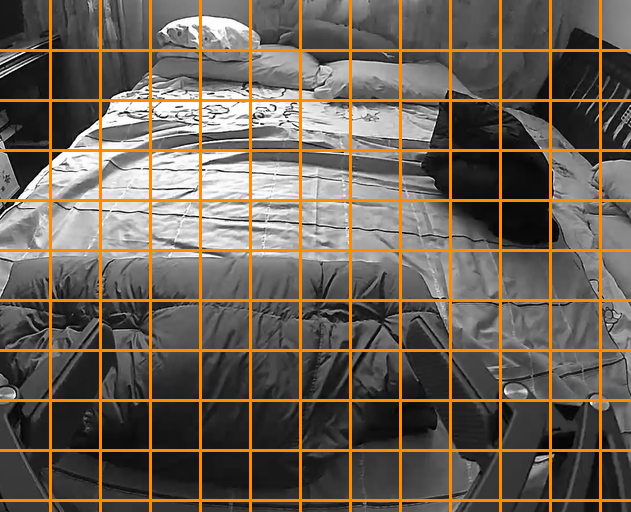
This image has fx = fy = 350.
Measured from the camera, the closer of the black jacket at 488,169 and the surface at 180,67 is the black jacket at 488,169.
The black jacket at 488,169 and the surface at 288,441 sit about 689 millimeters from each other.
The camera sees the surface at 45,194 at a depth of 581 millimeters.
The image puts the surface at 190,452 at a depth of 280 millimeters.
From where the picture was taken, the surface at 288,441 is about 299 millimeters away.
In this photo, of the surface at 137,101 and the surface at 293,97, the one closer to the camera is the surface at 137,101.
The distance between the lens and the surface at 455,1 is 1206 millimeters.
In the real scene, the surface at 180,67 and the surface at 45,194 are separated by 820 millimeters, point to point.
